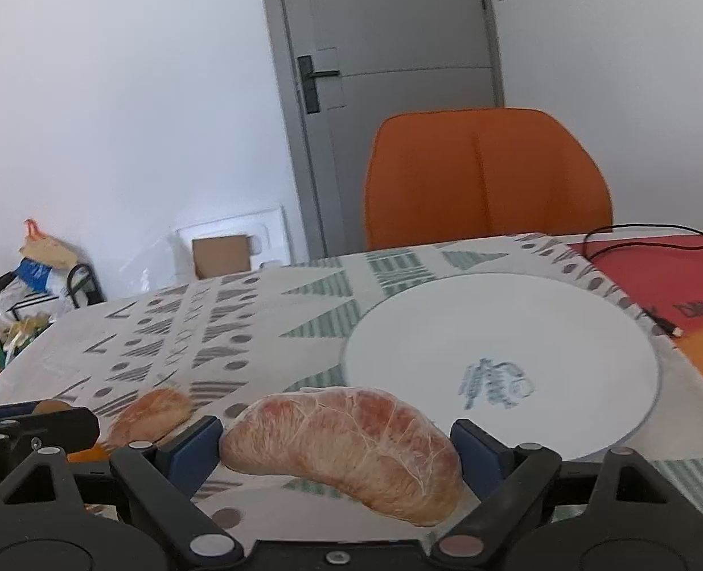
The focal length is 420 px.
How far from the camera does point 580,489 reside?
0.255ft

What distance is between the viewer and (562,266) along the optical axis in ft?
1.330

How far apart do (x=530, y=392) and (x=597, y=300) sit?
0.096m

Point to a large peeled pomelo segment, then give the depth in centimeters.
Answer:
(349,447), 12.3 centimeters

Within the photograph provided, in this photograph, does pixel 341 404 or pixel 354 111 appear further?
pixel 354 111

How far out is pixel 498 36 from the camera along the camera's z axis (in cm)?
142.3

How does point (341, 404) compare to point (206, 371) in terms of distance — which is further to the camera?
point (206, 371)

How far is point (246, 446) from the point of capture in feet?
0.401

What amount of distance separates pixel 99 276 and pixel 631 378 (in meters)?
2.010

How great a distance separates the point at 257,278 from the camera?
0.499 meters

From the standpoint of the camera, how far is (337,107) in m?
1.539

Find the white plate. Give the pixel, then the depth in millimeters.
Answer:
[440, 316], 322 millimeters

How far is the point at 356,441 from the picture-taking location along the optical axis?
0.124 metres

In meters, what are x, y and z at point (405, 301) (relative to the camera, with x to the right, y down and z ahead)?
(0.041, 0.012, 0.325)

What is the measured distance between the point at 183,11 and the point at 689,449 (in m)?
1.849

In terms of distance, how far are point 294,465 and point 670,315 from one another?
14.86 inches

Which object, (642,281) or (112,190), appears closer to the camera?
(642,281)

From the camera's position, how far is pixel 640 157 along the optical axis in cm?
84.2

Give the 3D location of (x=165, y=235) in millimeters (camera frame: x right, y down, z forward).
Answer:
(-774, -223, 1659)
